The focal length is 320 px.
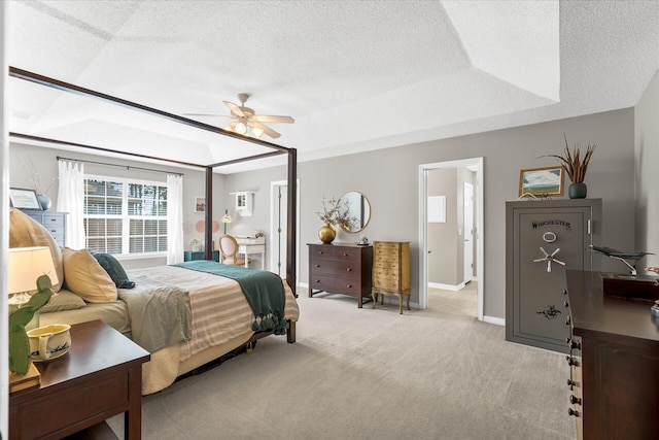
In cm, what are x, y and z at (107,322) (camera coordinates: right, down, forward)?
(-138, 63, 199)

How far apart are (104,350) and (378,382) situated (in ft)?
5.94

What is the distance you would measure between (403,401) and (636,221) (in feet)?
9.13

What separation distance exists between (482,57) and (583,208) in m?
1.61

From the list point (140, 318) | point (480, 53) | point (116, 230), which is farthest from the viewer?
point (116, 230)

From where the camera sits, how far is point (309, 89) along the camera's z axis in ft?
11.0

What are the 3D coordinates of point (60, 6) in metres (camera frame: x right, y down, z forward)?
(-1.63, -1.29, 1.93)

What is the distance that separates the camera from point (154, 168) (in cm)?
621

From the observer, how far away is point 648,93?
101 inches

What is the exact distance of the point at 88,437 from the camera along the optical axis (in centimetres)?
130

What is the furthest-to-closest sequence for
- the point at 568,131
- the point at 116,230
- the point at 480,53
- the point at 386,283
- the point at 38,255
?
the point at 116,230 → the point at 386,283 → the point at 568,131 → the point at 480,53 → the point at 38,255

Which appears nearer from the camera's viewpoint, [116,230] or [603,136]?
[603,136]

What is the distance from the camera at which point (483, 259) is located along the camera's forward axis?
3943 mm

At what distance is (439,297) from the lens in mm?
5211

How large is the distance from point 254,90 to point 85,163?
12.6 ft

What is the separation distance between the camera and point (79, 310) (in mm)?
1931

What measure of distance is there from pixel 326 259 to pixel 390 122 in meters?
2.18

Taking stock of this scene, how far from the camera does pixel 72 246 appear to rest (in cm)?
518

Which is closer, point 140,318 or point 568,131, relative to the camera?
point 140,318

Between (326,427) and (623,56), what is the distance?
309cm

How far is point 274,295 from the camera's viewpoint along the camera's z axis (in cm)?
300

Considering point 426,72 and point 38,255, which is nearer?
point 38,255

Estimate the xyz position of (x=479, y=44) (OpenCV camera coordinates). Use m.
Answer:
(1.25, -1.46, 2.66)
